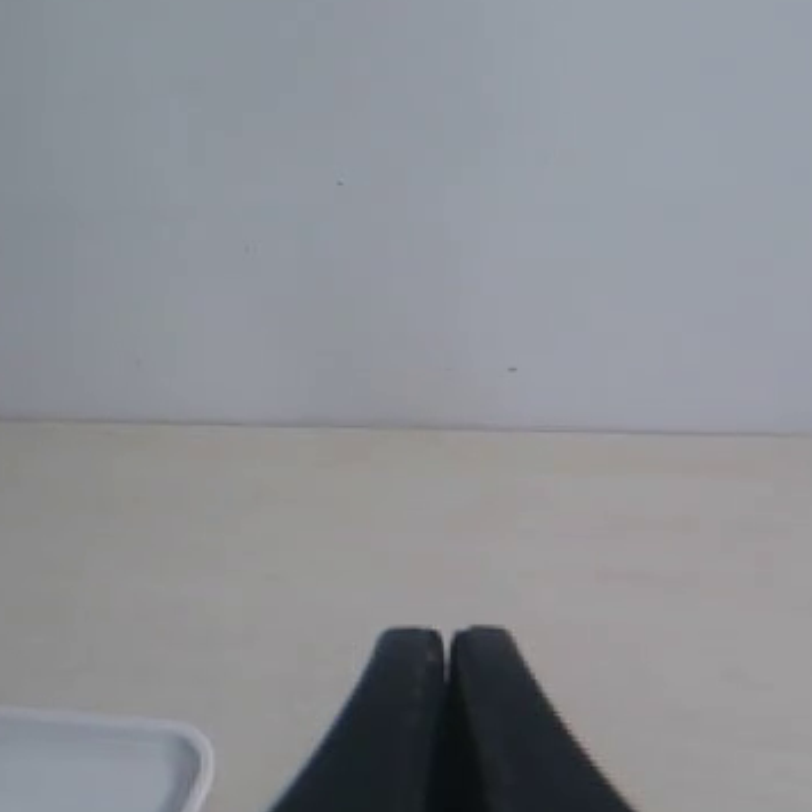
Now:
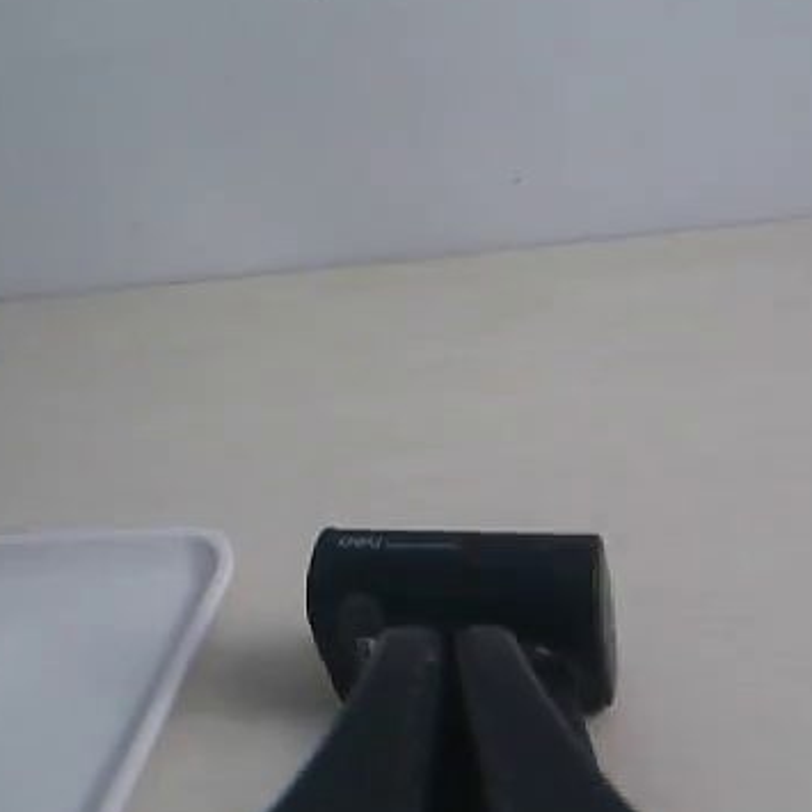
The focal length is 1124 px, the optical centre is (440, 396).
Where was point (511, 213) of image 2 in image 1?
[503, 402]
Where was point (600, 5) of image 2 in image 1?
[606, 233]
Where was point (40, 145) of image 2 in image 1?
[55, 289]
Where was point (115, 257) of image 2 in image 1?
[114, 396]
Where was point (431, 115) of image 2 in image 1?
[436, 307]
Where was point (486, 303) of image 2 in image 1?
[473, 491]
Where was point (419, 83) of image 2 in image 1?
[429, 278]
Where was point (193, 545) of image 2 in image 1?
[174, 745]
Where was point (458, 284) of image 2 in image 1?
[447, 466]
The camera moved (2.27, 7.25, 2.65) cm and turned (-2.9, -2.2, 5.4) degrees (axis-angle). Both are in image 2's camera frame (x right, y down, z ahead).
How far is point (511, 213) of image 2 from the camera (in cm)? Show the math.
Match in image 1: (503, 402)
Lens distortion: small
Without the rotation = (503, 402) rotated by (2.9, 2.2, -5.4) degrees = (544, 337)
Parallax in y = 337 - 213 = 124 px
Pixels from centre = 337 - 396 = -59 px
Depth = (focal length · move down - pixels from centre · move ahead) / parallax = (1124 · 7.25 - (-59) · 2.65) / 124 = (8149 - (-156.35)) / 124 = 8305.35 / 124 = 67.0 cm
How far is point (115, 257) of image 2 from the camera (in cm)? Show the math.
Match in image 1: (114, 396)
Lens distortion: small
Without the rotation = (114, 396) rotated by (2.9, 2.2, -5.4) degrees = (159, 368)
Parallax in y = 368 - 257 = 111 px
Pixels from centre = 368 - 396 = -28 px
Depth = (focal length · move down - pixels from centre · move ahead) / parallax = (1124 · 7.25 - (-28) · 2.65) / 111 = (8149 - (-74.2)) / 111 = 8223.2 / 111 = 74.1 cm
